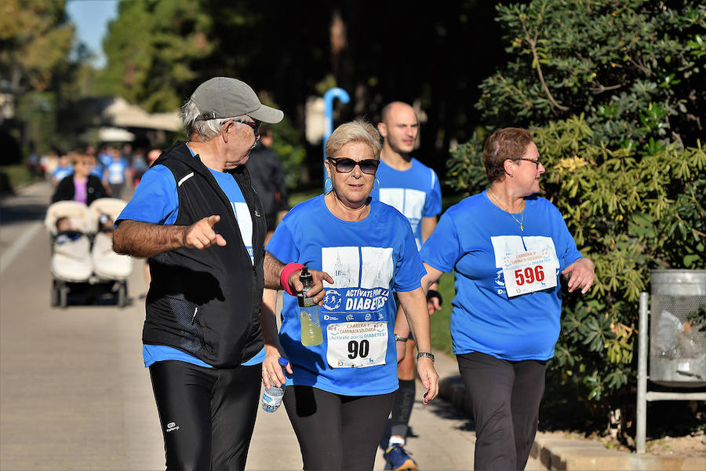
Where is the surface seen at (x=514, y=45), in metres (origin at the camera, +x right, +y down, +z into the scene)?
(1.08, -1.27, 14.83)

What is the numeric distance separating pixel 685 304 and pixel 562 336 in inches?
33.5

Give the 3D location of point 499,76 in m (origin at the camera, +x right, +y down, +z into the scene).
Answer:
(0.98, -1.06, 14.88)

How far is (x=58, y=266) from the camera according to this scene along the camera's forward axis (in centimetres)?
2675

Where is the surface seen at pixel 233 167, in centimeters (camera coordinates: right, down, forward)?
(-45, -26, 840)

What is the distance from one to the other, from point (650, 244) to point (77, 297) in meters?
18.1

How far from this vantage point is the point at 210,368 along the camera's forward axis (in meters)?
8.08

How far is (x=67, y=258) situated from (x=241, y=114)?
18860 millimetres

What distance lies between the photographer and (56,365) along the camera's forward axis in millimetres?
20078

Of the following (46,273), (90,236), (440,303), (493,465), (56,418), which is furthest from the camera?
(46,273)

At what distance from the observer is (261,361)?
338 inches

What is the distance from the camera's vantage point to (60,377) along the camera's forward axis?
18.9 metres

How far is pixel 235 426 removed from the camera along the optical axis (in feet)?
27.5

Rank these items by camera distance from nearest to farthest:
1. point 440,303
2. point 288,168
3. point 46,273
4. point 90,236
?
point 440,303, point 90,236, point 46,273, point 288,168

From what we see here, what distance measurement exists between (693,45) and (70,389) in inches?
252

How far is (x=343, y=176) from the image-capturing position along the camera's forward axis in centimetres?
891

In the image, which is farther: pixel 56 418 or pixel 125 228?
pixel 56 418

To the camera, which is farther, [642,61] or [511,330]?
[642,61]

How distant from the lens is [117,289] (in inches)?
1173

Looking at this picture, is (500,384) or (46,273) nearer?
(500,384)

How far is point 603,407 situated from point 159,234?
7466 mm

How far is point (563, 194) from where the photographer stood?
13516mm

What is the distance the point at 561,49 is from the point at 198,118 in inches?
258
